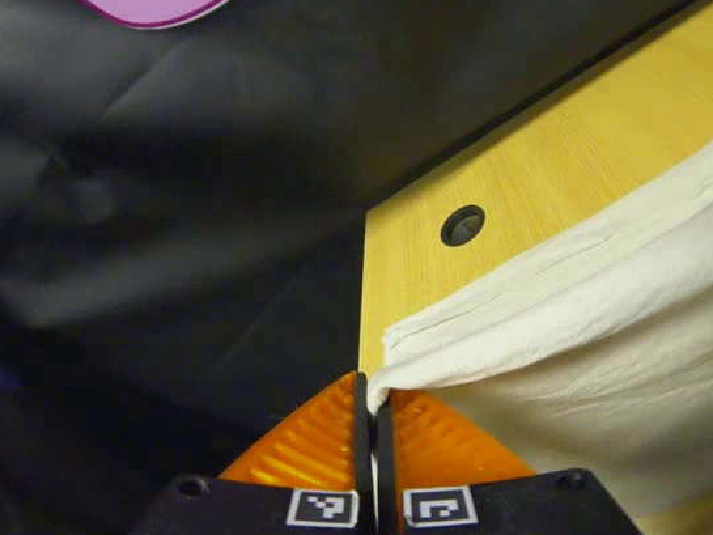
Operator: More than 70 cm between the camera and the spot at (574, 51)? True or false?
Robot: false
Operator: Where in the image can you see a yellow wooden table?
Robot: (589, 147)
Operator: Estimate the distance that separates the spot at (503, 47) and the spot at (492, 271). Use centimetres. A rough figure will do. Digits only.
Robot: 30
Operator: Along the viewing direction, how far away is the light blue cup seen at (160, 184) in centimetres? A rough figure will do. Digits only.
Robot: no light blue cup in this image
